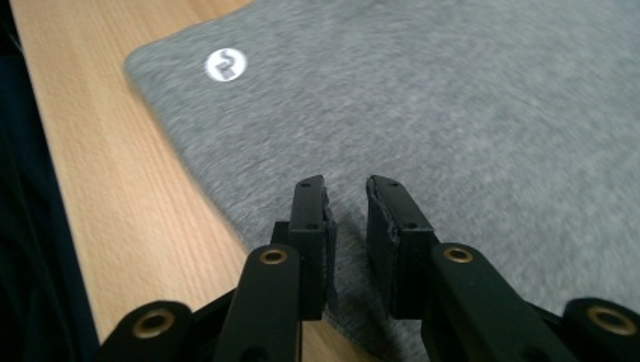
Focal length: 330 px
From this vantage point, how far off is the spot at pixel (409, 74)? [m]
I'd say 0.170 m.
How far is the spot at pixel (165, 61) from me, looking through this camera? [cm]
I'd say 15.5 cm.
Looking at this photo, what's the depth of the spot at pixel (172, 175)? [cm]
The depth is 13.0 cm.
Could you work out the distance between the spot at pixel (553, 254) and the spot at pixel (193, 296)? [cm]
My estimate is 13.0 cm.
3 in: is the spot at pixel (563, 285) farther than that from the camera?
yes
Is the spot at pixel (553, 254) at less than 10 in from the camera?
yes
